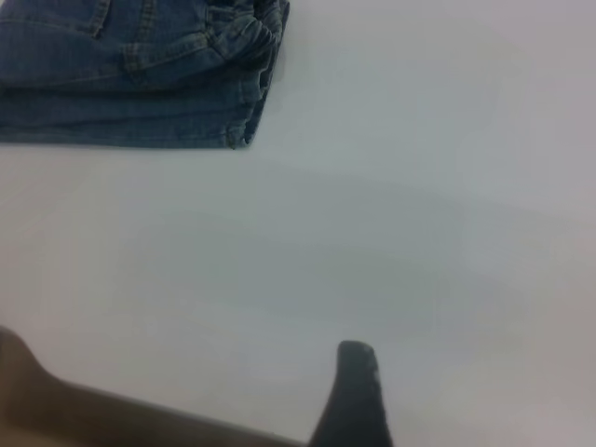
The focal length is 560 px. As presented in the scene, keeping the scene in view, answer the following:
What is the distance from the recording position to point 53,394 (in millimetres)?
394

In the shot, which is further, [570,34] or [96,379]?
[570,34]

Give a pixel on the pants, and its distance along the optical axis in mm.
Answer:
(131, 75), 491 mm

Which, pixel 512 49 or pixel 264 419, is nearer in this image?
pixel 264 419

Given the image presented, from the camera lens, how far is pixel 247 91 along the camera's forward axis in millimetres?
497

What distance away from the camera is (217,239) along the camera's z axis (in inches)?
17.67

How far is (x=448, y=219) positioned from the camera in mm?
457

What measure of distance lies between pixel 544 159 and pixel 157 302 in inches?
13.36

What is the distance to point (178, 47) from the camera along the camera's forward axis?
48.4 cm

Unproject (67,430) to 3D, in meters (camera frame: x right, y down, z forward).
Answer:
(-0.150, 0.135, 0.381)

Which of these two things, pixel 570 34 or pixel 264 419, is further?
pixel 570 34

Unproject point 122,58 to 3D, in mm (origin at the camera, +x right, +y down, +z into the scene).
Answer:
(-147, -148, 494)

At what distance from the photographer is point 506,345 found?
41.0 centimetres

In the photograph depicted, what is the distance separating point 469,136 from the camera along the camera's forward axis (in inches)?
19.50

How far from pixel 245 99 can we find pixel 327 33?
0.120 metres

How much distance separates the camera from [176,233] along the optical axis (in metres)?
0.451

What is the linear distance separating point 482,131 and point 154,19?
30.8 cm

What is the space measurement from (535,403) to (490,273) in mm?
98
